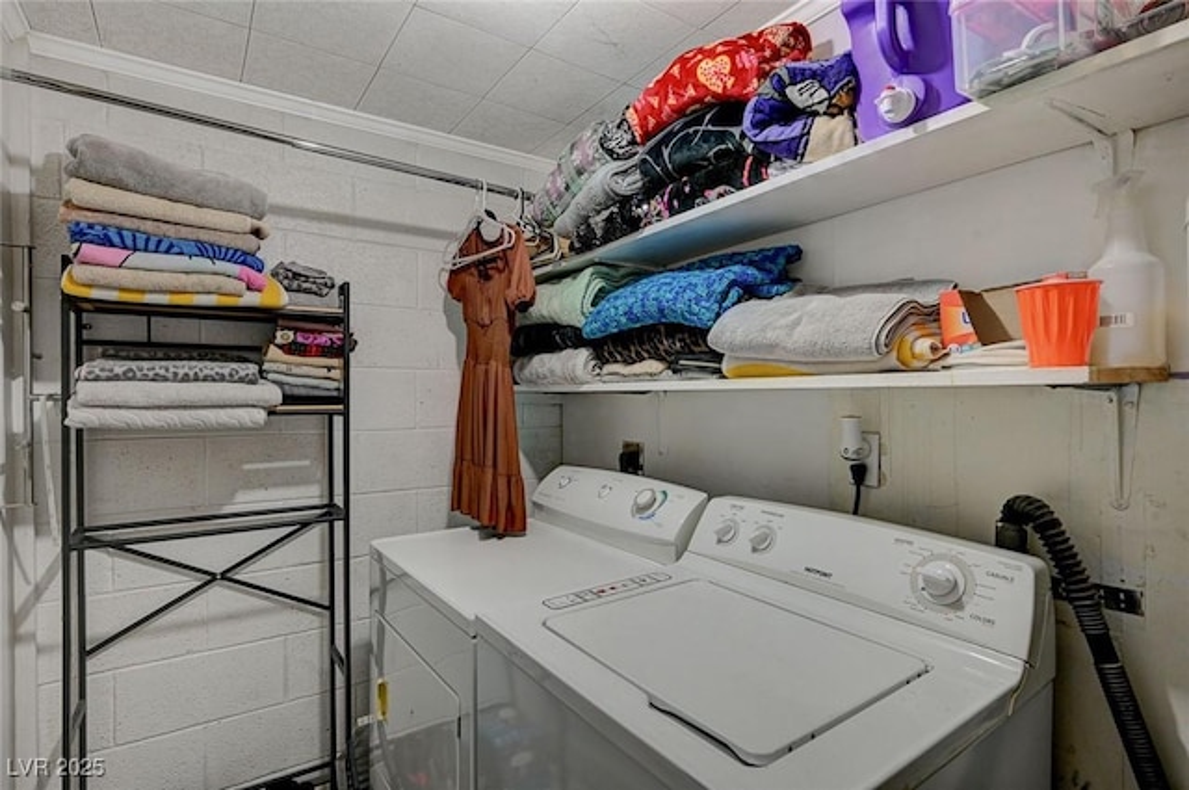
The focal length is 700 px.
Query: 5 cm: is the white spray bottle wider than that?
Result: yes
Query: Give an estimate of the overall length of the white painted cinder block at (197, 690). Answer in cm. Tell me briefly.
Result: Probably 37.4 cm.
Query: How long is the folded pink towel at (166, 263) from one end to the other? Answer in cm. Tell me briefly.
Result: Maybe 34.0 cm.
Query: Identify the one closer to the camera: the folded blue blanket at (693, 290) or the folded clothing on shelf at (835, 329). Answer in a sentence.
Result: The folded clothing on shelf is closest.
